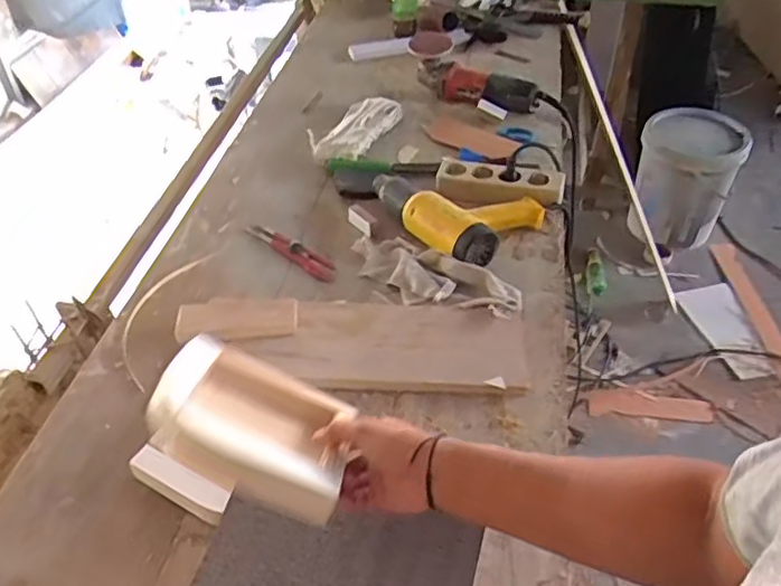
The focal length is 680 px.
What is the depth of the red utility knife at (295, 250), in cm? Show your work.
Opposite edges: (247, 226), (334, 278)
Actual size parallel to the image plane: about 14.9 cm
Apparent size = sqrt((334 - 247)^2 + (278 - 226)^2) = 101 px
Distance from the camera = focal length * actual size / apparent size = 680 * 14.9 / 101 = 100.3 cm
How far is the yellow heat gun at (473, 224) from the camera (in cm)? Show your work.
Opposite edges: (373, 189), (544, 217)
Actual size parallel to the image plane: about 25.5 cm
Apparent size = sqrt((544 - 373)^2 + (217 - 189)^2) = 173 px
Distance from the camera = focal length * actual size / apparent size = 680 * 25.5 / 173 = 100.2 cm
